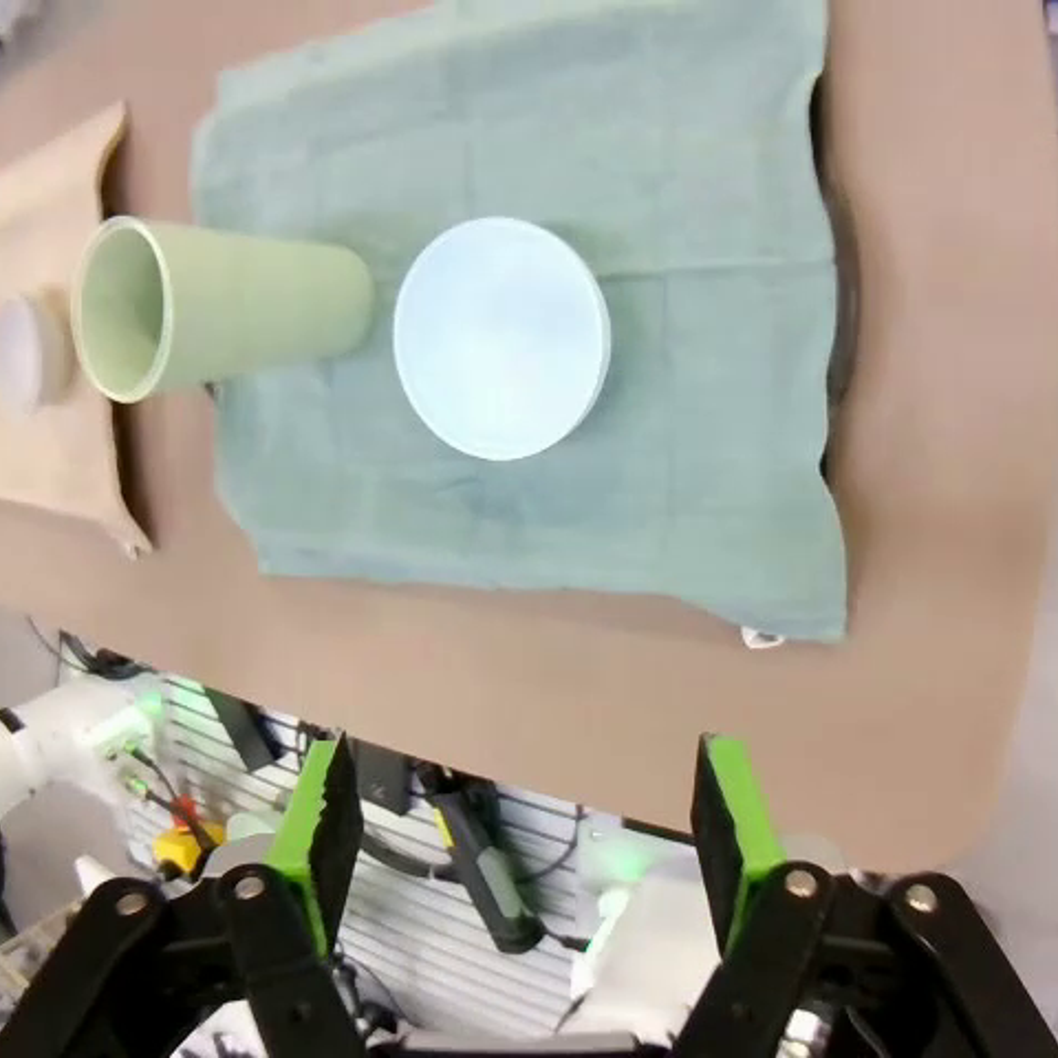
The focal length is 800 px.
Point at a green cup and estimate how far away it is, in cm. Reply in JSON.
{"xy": [179, 303], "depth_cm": 32.0}
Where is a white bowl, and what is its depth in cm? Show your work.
Pixel: (501, 331)
Edge pixels: (502, 219), (502, 459)
Size in pixels = 459 - 219 = 240 px
Physical size: about 11.5 cm
Depth = focal length * physical size / size in pixels = 800 * 11.5 / 240 = 38.3 cm
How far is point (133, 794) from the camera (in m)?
0.965
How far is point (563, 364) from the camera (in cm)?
36.3
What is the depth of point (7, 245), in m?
0.659
